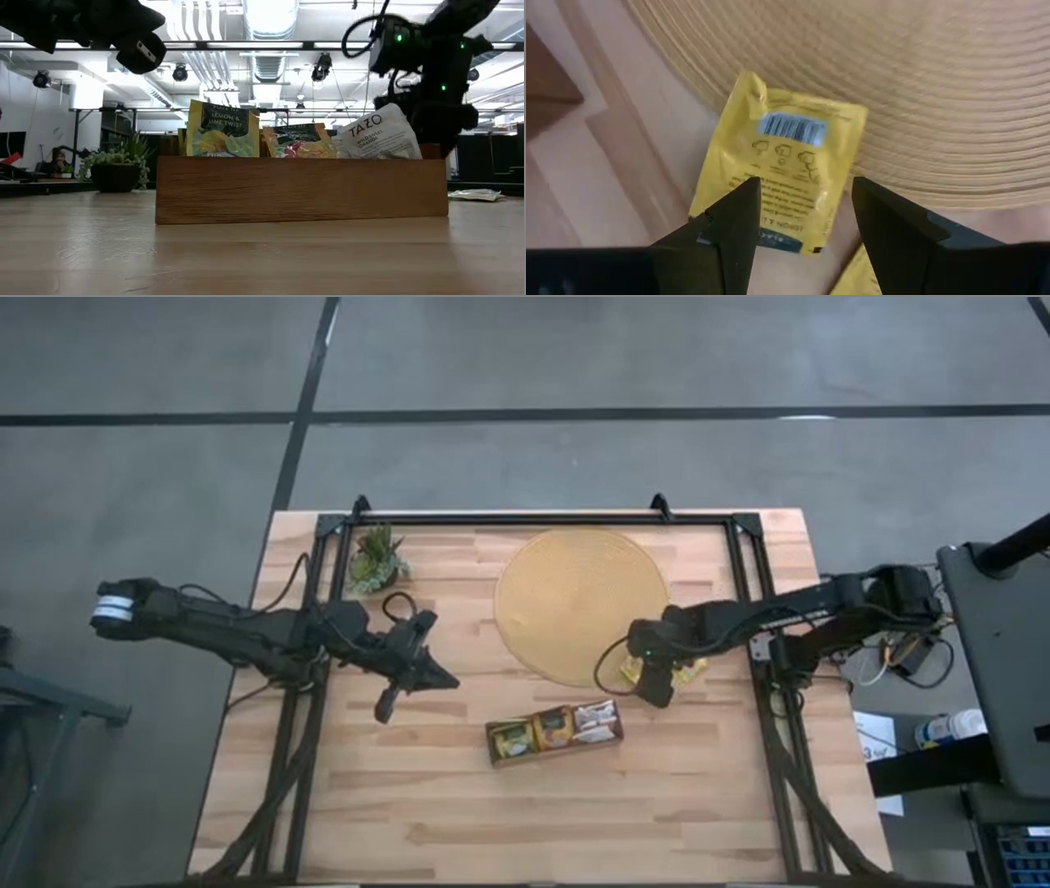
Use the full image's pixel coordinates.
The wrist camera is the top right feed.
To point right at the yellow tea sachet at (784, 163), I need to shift 0.5 in left and 0.2 in up.
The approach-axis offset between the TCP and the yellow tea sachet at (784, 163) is 0.5 in.
